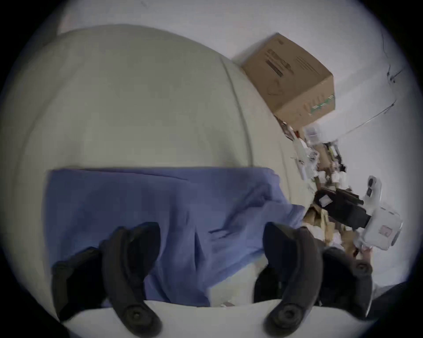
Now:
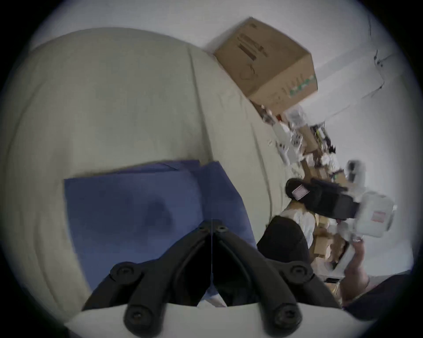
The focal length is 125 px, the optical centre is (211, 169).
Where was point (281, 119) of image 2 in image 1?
[299, 136]
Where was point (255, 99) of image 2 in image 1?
[280, 115]
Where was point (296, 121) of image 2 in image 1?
[312, 138]
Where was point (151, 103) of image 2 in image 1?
[208, 113]
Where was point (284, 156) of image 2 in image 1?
[302, 171]
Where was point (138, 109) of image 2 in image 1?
[199, 116]
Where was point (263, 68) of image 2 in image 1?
[289, 87]
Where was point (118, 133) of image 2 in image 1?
[186, 135]
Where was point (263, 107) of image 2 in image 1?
[285, 123]
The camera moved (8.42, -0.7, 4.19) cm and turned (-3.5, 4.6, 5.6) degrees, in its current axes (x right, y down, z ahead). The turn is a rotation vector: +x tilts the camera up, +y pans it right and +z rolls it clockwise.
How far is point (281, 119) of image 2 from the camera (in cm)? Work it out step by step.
Match in image 1: (299, 136)
Lens distortion: too large to triangulate
Estimated depth ≈ 103.3 cm
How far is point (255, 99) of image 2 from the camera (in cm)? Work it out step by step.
Match in image 1: (280, 115)
Lens distortion: too large to triangulate
Estimated depth ≈ 68.9 cm
